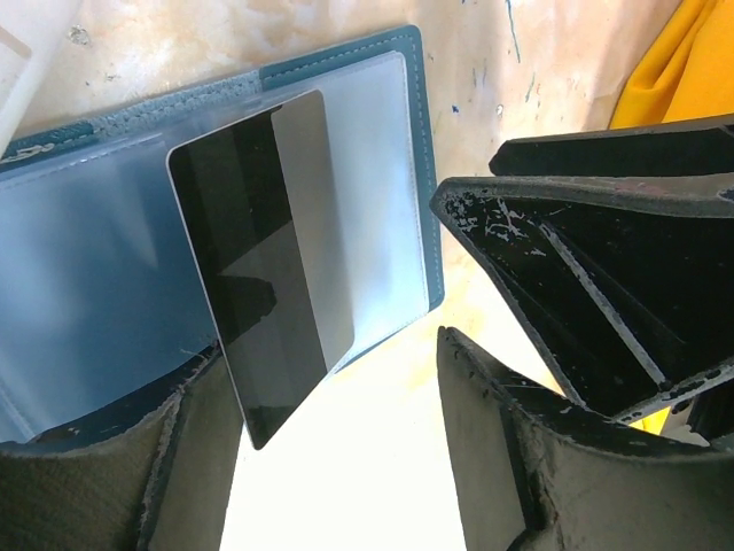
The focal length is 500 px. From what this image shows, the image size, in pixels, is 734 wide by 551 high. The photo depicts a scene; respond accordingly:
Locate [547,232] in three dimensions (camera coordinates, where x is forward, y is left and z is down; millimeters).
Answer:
(132, -47, -11)

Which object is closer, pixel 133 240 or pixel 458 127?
pixel 133 240

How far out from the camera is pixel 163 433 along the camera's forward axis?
80 mm

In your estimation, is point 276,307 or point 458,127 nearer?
point 276,307

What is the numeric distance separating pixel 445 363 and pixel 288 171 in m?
0.068

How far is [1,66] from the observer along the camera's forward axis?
0.236 feet

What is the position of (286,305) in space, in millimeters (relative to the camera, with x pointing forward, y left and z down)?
(141, 23, 9)

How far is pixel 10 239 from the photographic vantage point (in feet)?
0.348

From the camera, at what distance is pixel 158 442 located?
79mm

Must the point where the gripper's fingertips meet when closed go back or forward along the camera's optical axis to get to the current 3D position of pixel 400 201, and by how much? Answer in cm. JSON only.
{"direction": "forward", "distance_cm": 2.8}

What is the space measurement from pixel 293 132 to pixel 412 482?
0.185 metres

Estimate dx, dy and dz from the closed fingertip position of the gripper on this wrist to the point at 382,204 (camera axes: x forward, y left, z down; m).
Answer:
(0.023, -0.013, -0.044)

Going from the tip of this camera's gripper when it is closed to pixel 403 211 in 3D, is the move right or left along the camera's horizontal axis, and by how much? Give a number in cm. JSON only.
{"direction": "right", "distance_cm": 2.1}

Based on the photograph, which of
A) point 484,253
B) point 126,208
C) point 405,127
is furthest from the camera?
point 405,127

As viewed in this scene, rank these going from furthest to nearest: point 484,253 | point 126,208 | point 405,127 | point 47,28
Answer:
point 405,127
point 484,253
point 126,208
point 47,28

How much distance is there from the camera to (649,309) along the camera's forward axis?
122 millimetres

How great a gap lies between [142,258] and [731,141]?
0.521ft

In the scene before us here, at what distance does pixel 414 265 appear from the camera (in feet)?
0.634

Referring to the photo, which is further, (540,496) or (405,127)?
(405,127)

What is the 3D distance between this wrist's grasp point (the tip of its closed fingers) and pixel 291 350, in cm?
1.5

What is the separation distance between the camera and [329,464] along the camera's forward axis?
0.199 meters

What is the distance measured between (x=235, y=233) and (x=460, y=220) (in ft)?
0.223

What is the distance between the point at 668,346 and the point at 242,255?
0.103m

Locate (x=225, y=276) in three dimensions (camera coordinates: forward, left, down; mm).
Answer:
(118, 34, 0)

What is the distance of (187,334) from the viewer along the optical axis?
0.141 m

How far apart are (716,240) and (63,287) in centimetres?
14.9

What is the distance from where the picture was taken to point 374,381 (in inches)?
7.91
